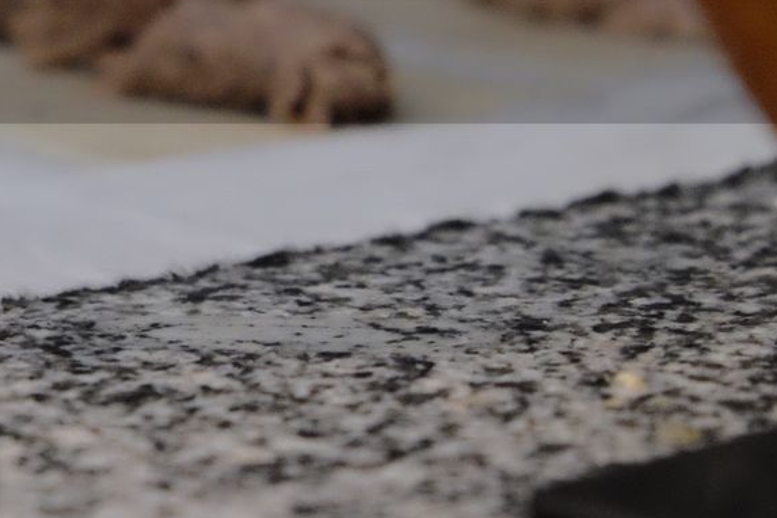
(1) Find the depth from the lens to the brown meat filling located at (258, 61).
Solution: It's about 24.4 inches away.
